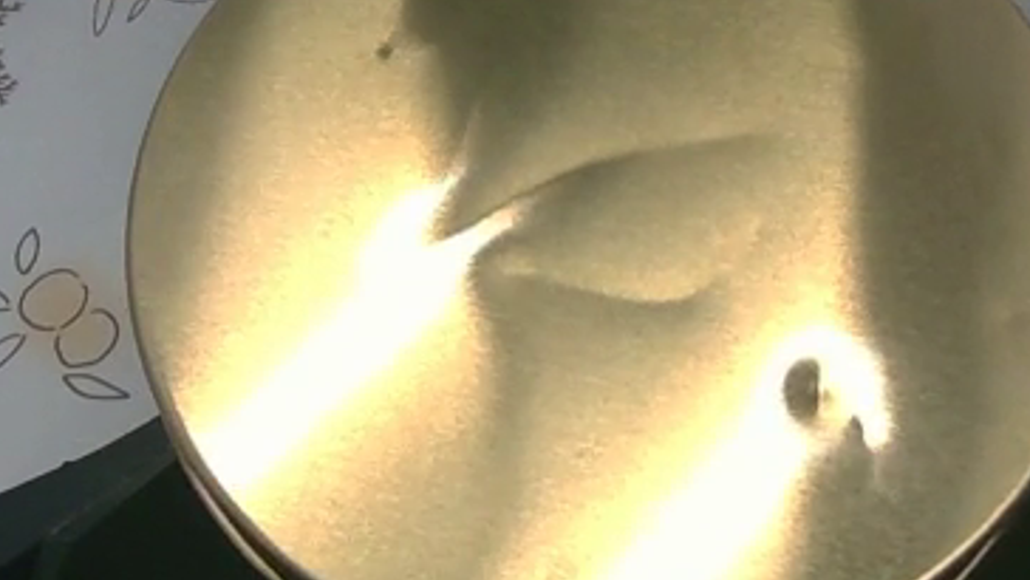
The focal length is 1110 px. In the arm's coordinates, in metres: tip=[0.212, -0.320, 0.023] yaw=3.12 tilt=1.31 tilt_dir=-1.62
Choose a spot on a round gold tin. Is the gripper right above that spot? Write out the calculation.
Round gold tin: at (615, 292)
Where the gripper would land: (593, 396)
Gap right in the image ≈ -0.002 m
Gap up in the image ≈ -0.010 m, ignoring height (the point only appears above the landing spot because of the viewpoint)
Image right, in the arm's axes = (cos(yaw), sin(yaw)) = (cos(3.12), sin(3.12)) = (-1.000, 0.022)
Image up, in the arm's axes = (-sin(yaw), cos(yaw)) = (-0.022, -1.000)
Move = gap right × image right + gap up × image up = -0.002 × (-1.000, 0.022) + (-0.010) × (-0.022, -1.000) = (0.002, 0.010) m
Target = tip + move = (0.212, -0.320) + (0.002, 0.010) = (0.214, -0.310) m
Length of the move = √(0.002² + 0.010²) = 0.010 m
Lined up (within 0.02 m)? 0.010 < 0.02, so yes
